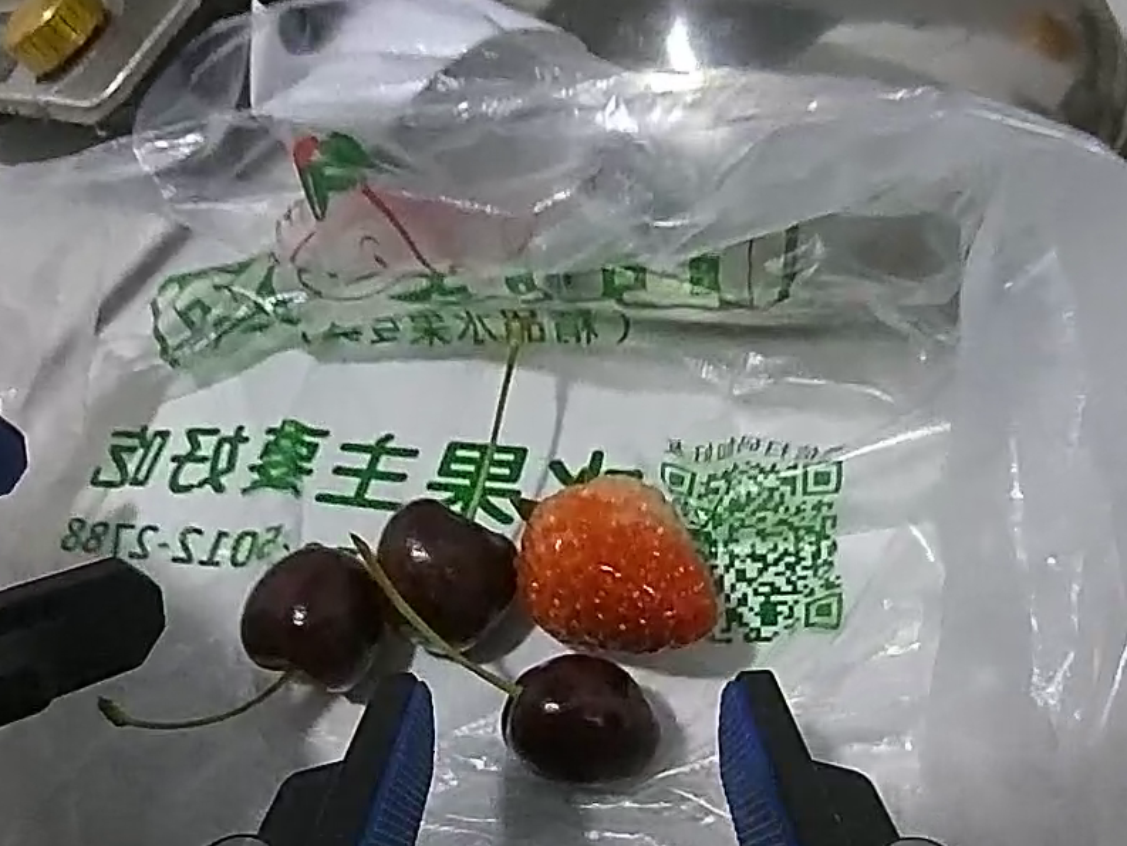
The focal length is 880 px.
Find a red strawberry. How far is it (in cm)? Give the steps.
Pixel: (606, 563)
Endpoints: (519, 591), (695, 547)
Size in pixels = √((695 - 519)² + (591 - 547)²) = 181 px
Physical size ≈ 3.2 cm
Distance = focal length · physical size / size in pixels = 880 · 3.2 / 181 = 15.6 cm
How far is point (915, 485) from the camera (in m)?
0.171
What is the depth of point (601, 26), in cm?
23.8
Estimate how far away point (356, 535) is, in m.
0.194
